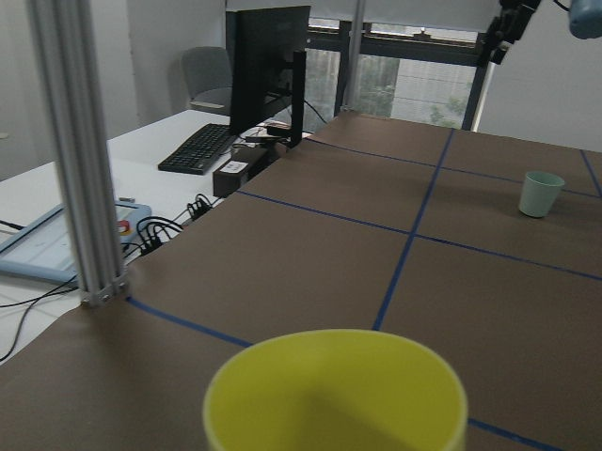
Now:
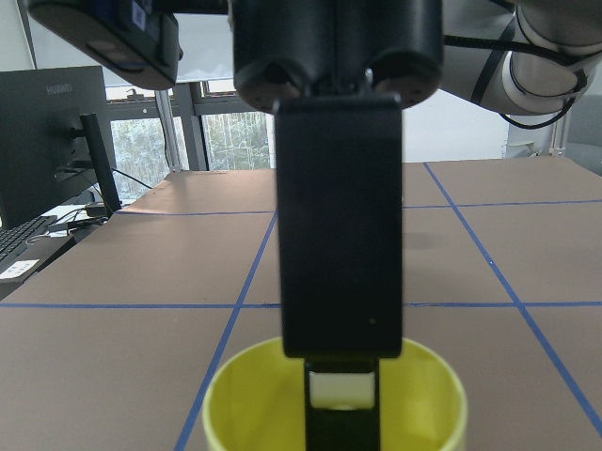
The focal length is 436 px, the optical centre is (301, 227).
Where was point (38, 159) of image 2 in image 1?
[258, 83]
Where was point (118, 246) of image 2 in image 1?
[312, 167]
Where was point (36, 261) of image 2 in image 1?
[246, 164]
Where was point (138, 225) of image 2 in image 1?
[322, 152]
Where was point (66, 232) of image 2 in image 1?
[254, 144]
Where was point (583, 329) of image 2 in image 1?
out of view
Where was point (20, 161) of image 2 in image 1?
[249, 83]
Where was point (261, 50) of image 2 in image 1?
moved
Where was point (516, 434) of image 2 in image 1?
out of view
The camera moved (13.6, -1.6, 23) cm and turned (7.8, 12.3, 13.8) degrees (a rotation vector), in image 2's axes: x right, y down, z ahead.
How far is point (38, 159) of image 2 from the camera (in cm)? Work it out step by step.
Same point in image 1: (258, 83)
Lens distortion: small
Without the rotation = (258, 83) rotated by (-7.8, -12.3, -13.8) degrees = (136, 166)
Parallax in x = 136 - 38 = 98 px
Pixels from centre = 136 - 301 = -165 px
Depth = (focal length * move right - pixels from centre * move ahead) / parallax = (436 * 13.6 - (-165) * 23) / 98 = (5929.6 - (-3795)) / 98 = 9724.6 / 98 = 99.2 cm
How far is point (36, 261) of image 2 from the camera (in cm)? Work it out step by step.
Same point in image 1: (246, 164)
Lens distortion: small
Without the rotation = (246, 164) rotated by (-7.8, -12.3, -13.8) degrees = (141, 249)
Parallax in x = 141 - 36 = 105 px
Pixels from centre = 141 - 301 = -160 px
Depth = (focal length * move right - pixels from centre * move ahead) / parallax = (436 * 13.6 - (-160) * 23) / 105 = (5929.6 - (-3680)) / 105 = 9609.6 / 105 = 91.5 cm
